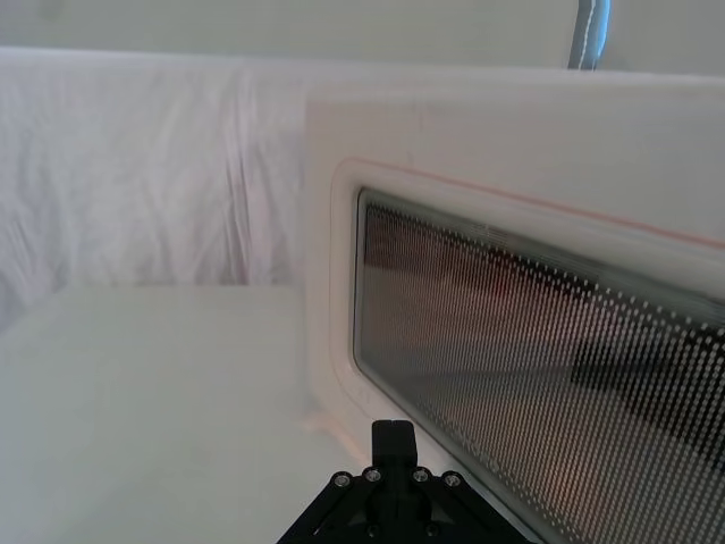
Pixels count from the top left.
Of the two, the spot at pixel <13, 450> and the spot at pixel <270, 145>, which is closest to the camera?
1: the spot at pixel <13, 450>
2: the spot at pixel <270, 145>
1
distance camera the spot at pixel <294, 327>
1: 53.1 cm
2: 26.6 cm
1
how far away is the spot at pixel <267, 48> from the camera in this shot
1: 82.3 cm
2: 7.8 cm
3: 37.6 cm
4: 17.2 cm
1
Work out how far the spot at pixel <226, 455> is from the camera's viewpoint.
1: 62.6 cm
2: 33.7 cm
2
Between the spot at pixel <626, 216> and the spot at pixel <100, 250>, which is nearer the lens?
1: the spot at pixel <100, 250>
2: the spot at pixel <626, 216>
2
